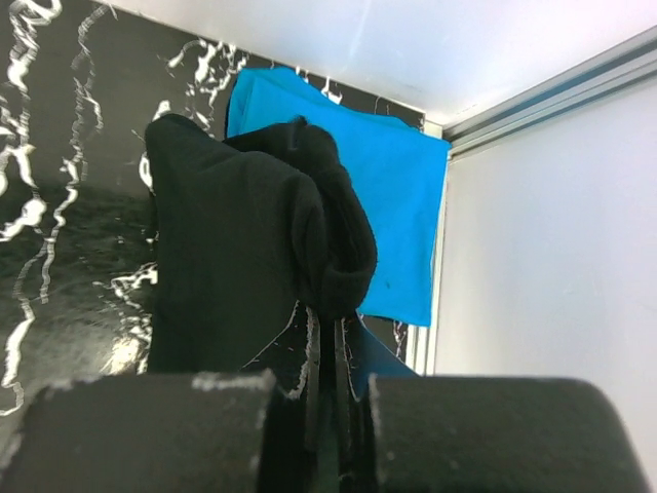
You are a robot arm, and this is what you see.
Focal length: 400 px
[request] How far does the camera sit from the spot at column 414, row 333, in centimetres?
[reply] Estimated at 44.3 cm.
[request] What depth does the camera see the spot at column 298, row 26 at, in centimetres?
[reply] The spot at column 298, row 26 sits about 34.1 cm away.
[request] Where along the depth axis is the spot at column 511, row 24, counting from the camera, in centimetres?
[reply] That's 31.0 cm.
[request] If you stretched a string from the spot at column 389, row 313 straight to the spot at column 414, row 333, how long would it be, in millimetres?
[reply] About 62 mm.
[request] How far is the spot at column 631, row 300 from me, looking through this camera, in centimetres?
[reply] Somewhere near 30.6 cm.
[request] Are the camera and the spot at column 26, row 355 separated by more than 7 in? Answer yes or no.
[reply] yes
